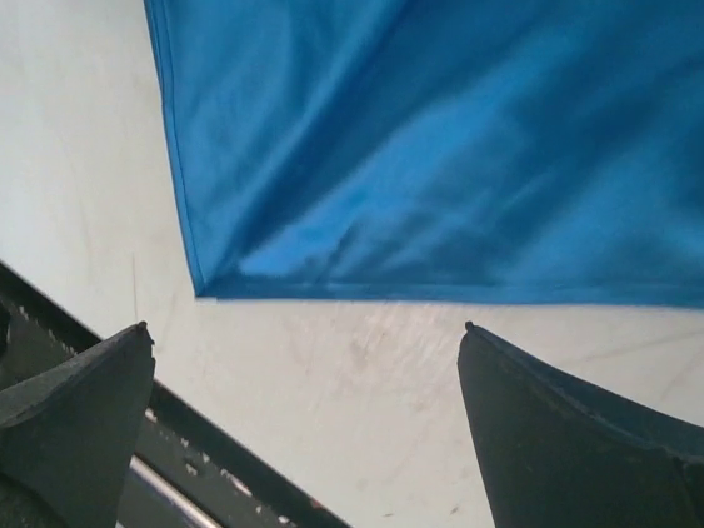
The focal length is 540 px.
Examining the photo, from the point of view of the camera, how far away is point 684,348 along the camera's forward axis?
0.22 meters

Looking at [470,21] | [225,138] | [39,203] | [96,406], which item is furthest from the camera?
[39,203]

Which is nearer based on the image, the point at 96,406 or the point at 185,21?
the point at 96,406

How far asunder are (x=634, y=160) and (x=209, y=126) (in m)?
0.18

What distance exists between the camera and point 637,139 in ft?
0.65

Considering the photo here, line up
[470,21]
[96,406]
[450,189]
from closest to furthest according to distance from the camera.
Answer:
[96,406] < [470,21] < [450,189]

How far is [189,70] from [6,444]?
0.21 meters

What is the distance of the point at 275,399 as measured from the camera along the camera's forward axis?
0.993ft

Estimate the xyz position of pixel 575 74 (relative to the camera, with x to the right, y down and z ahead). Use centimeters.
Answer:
(7.9, -6.7, 19.9)

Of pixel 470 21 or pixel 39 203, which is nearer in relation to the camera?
pixel 470 21

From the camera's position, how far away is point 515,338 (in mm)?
240

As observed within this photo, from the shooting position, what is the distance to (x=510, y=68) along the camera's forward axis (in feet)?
0.68

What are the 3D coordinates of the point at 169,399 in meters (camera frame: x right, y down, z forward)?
(-0.119, 0.088, 0.339)

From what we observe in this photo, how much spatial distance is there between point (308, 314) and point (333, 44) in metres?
0.13

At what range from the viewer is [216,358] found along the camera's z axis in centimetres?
31.1

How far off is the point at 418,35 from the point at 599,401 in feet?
0.54

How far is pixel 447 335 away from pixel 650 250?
0.291ft

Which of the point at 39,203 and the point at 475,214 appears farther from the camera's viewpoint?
the point at 39,203

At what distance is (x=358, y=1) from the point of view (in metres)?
0.22

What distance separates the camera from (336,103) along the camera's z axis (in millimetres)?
231

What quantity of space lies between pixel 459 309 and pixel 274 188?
4.00 inches

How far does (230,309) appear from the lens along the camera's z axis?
29.5 cm

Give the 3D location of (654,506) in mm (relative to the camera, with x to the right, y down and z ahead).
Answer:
(38, 30, 69)
